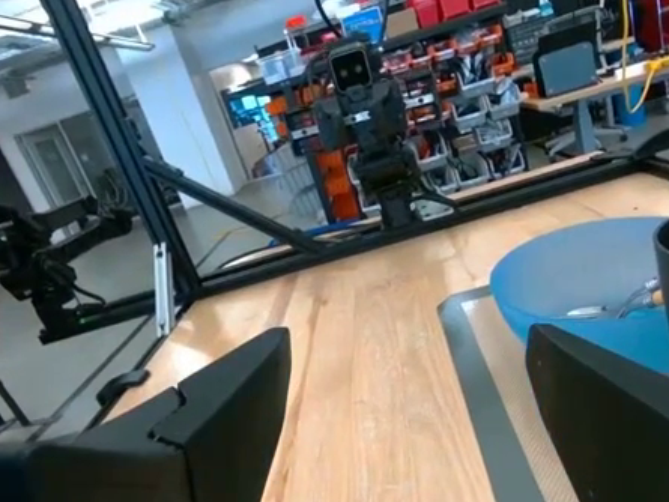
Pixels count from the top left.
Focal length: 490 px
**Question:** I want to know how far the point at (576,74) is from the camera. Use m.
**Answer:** 2.190 m.

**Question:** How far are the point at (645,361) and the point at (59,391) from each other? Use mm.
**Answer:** 3265 mm.

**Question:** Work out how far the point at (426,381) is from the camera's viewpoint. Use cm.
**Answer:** 39.9 cm.

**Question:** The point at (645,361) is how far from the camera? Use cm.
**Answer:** 29.1 cm.

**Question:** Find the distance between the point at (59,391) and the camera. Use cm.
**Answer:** 290.0 cm.

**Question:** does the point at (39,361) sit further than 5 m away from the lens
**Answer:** No.

